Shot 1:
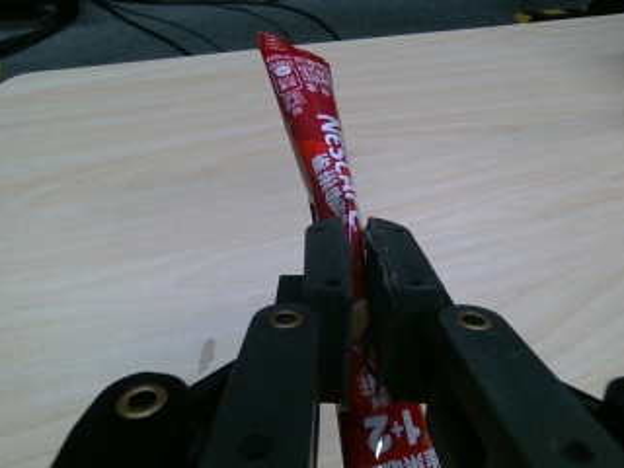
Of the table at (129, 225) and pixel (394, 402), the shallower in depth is pixel (394, 402).
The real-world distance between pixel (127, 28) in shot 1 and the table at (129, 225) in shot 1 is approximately 138 centimetres.
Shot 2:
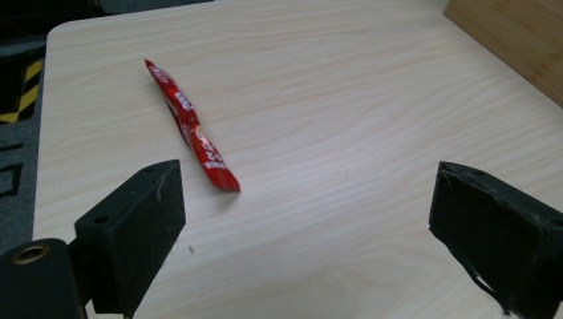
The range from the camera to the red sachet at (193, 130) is 21 centimetres.
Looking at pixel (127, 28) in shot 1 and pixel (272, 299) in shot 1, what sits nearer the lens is pixel (272, 299) in shot 1.
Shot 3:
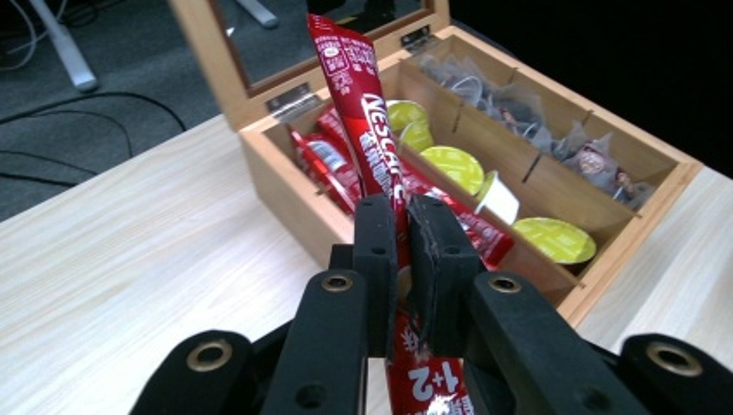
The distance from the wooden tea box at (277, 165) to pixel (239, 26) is 166 centimetres.
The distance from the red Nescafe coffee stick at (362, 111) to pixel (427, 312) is 6 centimetres.
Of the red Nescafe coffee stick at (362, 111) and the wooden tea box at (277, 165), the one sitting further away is the wooden tea box.
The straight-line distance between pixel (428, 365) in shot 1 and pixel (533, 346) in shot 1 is 16 centimetres.
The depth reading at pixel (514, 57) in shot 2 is 31 centimetres.
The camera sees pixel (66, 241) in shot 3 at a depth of 29 centimetres.
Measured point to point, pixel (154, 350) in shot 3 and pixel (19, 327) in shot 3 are 9 centimetres apart.
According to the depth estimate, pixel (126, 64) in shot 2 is 28 centimetres from the camera.
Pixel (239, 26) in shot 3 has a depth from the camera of 163 centimetres.
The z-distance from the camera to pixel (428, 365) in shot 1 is 8 centimetres.
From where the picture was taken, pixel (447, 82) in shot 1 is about 31 centimetres away.
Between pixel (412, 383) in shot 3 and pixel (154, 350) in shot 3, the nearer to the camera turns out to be pixel (412, 383) in shot 3.
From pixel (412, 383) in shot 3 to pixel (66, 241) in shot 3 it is 31 centimetres.
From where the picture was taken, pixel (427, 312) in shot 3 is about 8 centimetres away.
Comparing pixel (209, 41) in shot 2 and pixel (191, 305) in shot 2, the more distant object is pixel (209, 41) in shot 2.
